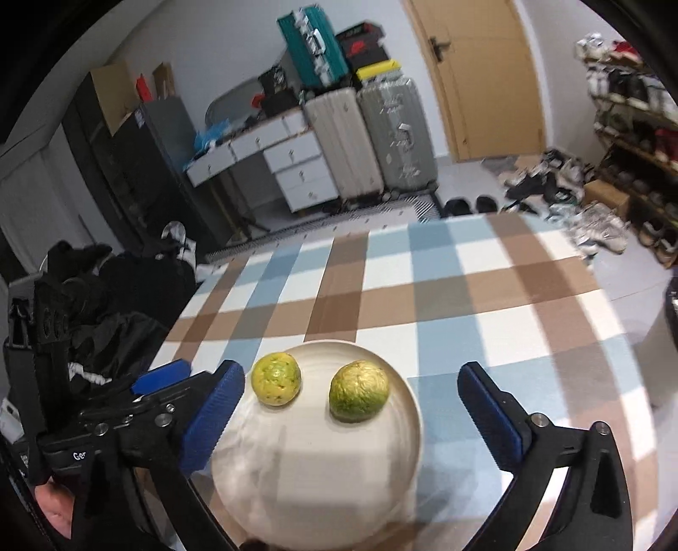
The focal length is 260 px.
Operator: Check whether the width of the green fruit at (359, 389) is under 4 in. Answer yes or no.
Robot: yes
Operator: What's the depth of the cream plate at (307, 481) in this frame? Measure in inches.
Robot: approx. 6.8 in
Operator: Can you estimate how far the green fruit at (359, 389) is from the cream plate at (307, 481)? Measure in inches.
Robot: approx. 3.7 in
